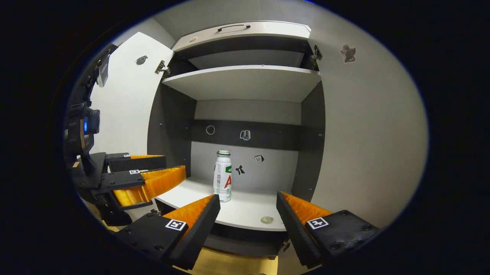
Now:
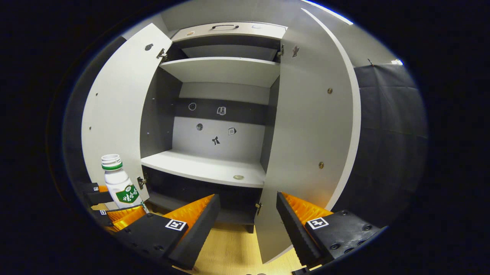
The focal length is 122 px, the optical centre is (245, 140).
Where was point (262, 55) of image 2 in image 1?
[287, 61]
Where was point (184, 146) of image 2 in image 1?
[204, 176]
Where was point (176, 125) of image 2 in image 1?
[194, 151]
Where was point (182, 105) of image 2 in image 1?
[199, 129]
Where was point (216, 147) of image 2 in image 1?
[241, 177]
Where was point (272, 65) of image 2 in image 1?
[304, 73]
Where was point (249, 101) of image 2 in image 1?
[278, 121]
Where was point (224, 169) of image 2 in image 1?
[249, 209]
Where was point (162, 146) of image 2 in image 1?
[179, 175]
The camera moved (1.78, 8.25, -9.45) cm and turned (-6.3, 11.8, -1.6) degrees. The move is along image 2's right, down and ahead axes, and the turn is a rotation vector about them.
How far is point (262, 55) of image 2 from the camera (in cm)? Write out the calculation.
Match in image 1: (287, 61)
Lens distortion: too large to triangulate
Estimated depth: about 46.1 cm
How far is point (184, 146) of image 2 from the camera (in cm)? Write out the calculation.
Match in image 1: (204, 176)
Lens distortion: too large to triangulate
Estimated depth: about 58.8 cm
